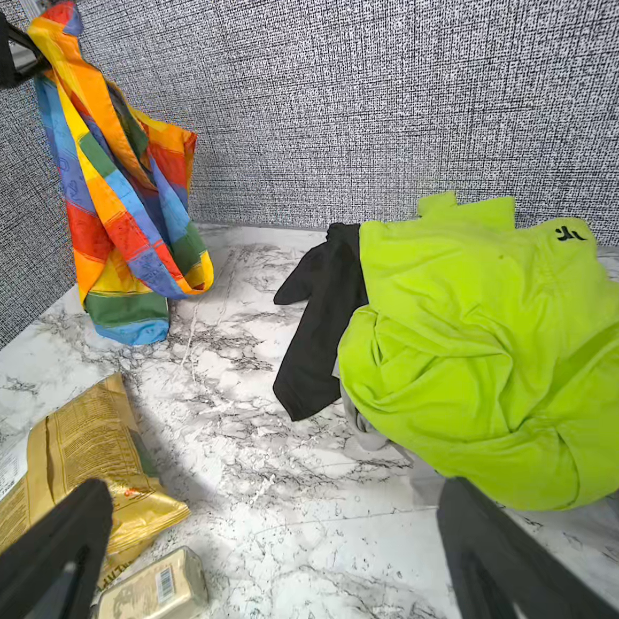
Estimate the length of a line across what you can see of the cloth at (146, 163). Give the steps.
Actual span ≈ 18.3 cm
Edges: (62, 182), (193, 154)
Apparent span = √((193 - 62)² + (182 - 154)²) = 134 px
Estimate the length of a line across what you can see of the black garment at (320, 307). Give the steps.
Actual span ≈ 23.7 cm
Edges: (320, 409), (321, 244)
Apparent span = √((321 - 320)² + (409 - 244)²) = 165 px
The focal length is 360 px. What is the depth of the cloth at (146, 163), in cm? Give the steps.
Distance = focal length · actual span / apparent span = 360 · 18.3 / 134 = 49.2 cm
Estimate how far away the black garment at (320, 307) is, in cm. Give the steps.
Distance = focal length · actual span / apparent span = 360 · 23.7 / 165 = 51.7 cm
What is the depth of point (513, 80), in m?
0.482
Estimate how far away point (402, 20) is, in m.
0.496
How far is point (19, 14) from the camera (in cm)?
70.1
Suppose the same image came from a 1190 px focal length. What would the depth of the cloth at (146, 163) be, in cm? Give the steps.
Distance = focal length · actual span / apparent span = 1190 · 18.3 / 134 = 162.5 cm
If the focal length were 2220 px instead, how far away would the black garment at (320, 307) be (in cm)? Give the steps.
Distance = focal length · actual span / apparent span = 2220 · 23.7 / 165 = 318.9 cm
